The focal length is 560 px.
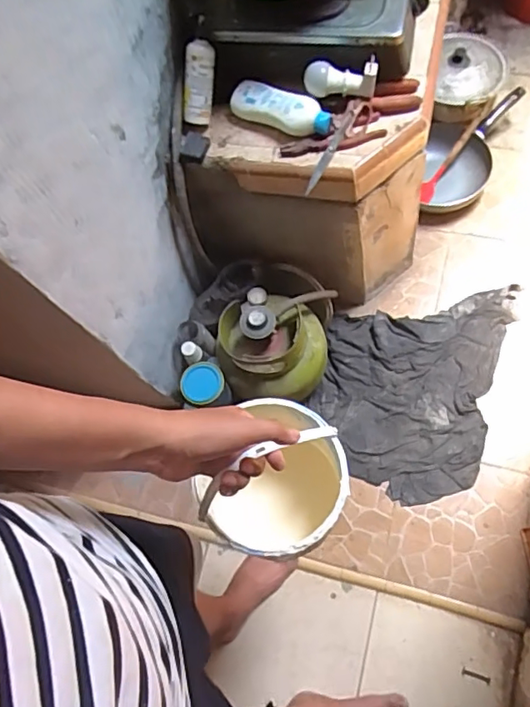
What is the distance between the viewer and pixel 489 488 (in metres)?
1.247

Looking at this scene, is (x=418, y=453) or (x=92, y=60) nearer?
(x=92, y=60)

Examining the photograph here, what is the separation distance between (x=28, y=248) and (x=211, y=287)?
0.568 metres

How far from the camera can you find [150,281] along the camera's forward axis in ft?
3.678

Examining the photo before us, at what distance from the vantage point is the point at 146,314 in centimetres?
113.9

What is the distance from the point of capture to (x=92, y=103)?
85.8 centimetres

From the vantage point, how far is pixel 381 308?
1.451 m

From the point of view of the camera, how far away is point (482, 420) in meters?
1.291

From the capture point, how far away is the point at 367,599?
3.973 feet

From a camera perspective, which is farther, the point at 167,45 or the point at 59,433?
the point at 167,45

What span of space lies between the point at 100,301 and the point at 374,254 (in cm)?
62.6

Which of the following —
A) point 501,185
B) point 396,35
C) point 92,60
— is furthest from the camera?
point 501,185

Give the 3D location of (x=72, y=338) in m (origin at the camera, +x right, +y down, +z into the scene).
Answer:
(-0.297, -0.023, 0.889)

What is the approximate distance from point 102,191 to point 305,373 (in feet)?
1.860

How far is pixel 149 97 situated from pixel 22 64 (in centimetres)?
32.7

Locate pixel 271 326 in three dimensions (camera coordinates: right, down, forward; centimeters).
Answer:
(1.7, -5.7, 118.5)

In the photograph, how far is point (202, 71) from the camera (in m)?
1.067

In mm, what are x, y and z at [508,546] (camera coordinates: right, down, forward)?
(544, 429, 1201)

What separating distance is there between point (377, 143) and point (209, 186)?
0.344 metres

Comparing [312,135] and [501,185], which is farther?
[501,185]

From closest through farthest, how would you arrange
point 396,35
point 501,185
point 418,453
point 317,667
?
point 396,35
point 317,667
point 418,453
point 501,185

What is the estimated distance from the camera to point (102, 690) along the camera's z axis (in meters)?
0.306

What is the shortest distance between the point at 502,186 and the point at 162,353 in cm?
105.7
